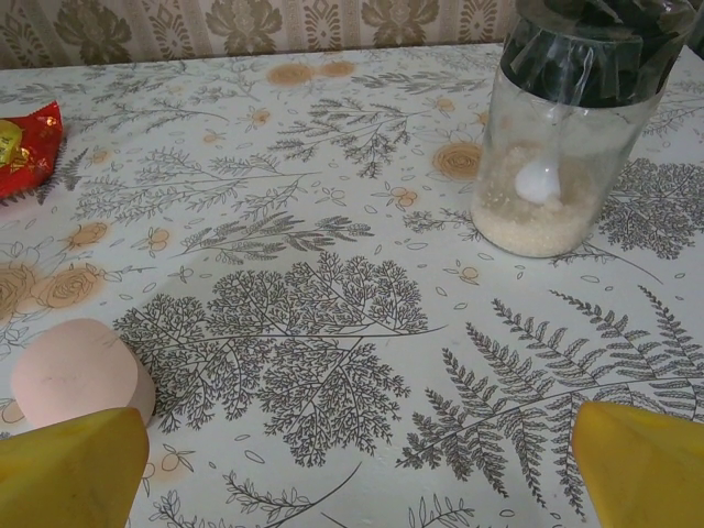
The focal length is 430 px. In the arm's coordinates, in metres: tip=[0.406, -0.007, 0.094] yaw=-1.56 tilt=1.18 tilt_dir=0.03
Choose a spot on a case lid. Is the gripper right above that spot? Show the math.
Case lid: pixel (590, 54)
Spot straight below the gripper: (371, 513)
Error right in the picture: about 0.084 m
Error up in the picture: about 0.115 m
Picture right, in the arm's axes = (cos(yaw), sin(yaw)) = (cos(-1.56), sin(-1.56)) = (0.011, -1.000)
Picture up, in the arm's axes = (-sin(yaw), cos(yaw)) = (1.000, 0.011)
Move = error right * picture right + error up * picture up = 0.084 * (0.011, -1.000) + 0.115 * (1.000, 0.011) = (0.116, -0.083) m
Target = tip + move = (0.406, -0.007) + (0.116, -0.083) = (0.522, -0.090) m
Distance to move = sqrt(0.116^2 + (-0.083)^2) = 0.143 m
Lined up (within 0.02 m)? 0.143 >= 0.02, so no
